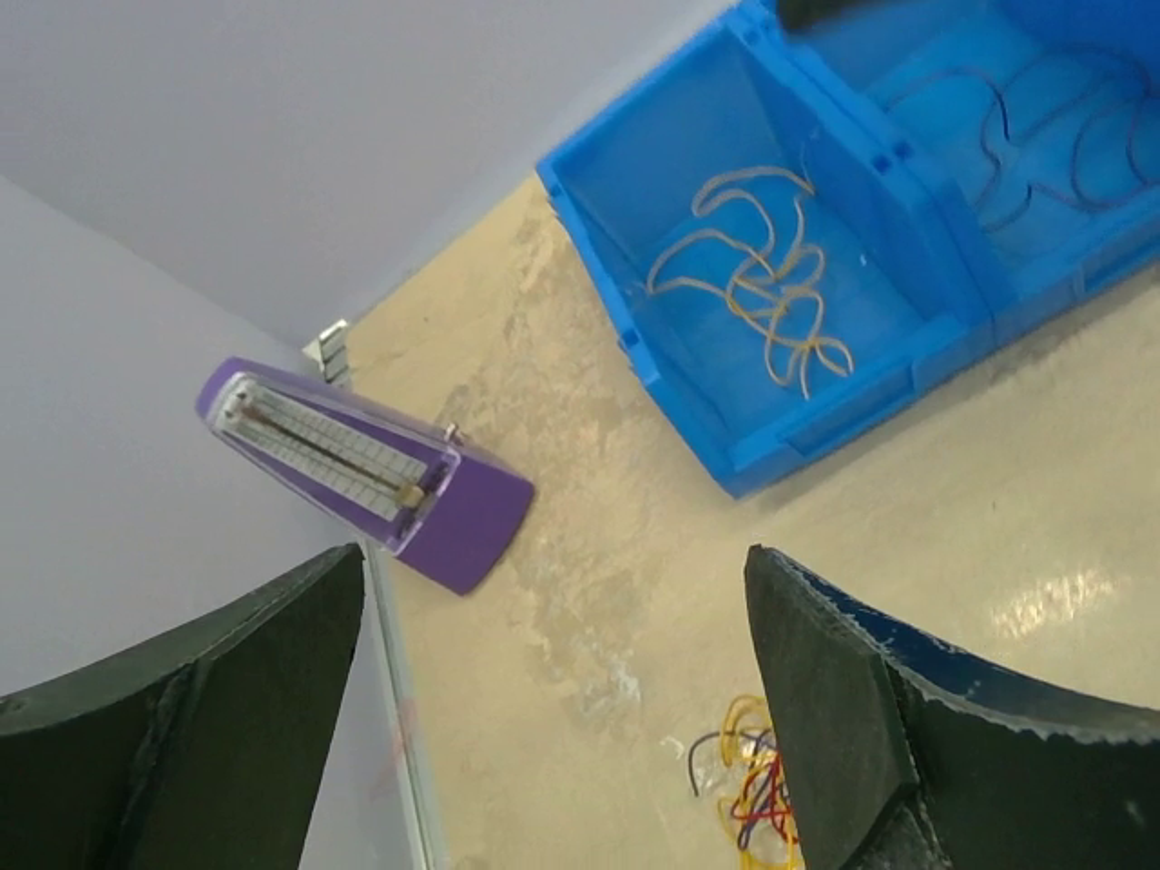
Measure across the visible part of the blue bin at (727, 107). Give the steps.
Actual size: about 15.0 cm
Edge pixels: (619, 337), (892, 159)
Size in pixels = sqrt((892 - 619)^2 + (337 - 159)^2) = 326 px
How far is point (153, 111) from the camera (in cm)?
54.4
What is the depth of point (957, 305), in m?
0.323
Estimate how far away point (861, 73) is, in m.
0.464
